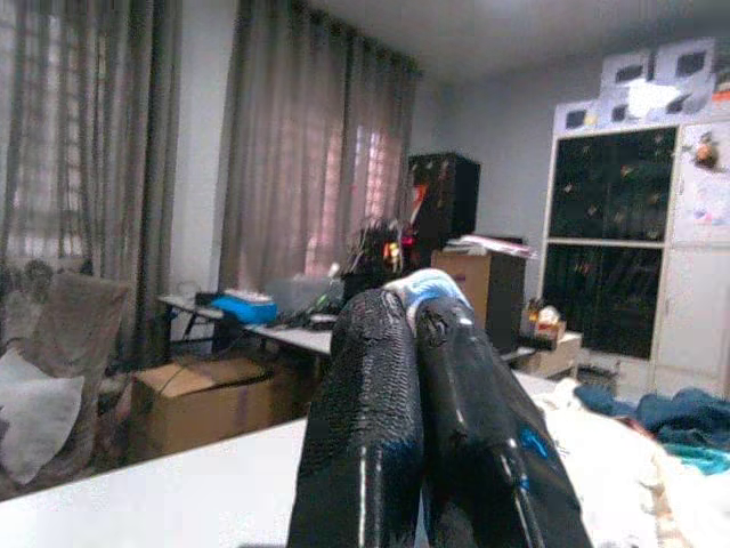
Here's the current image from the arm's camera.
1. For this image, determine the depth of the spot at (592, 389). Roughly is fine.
That's 0.88 metres.
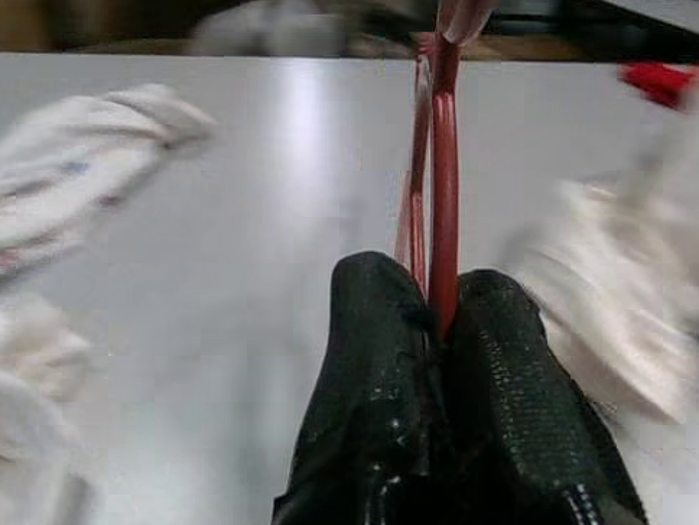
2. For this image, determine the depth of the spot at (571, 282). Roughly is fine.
That's 0.23 metres.
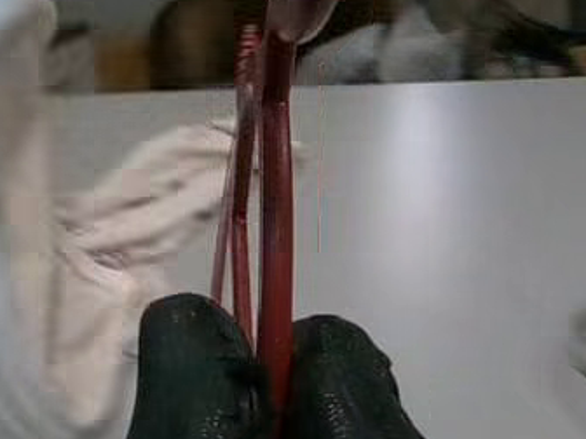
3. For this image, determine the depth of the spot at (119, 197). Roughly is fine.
That's 0.47 metres.
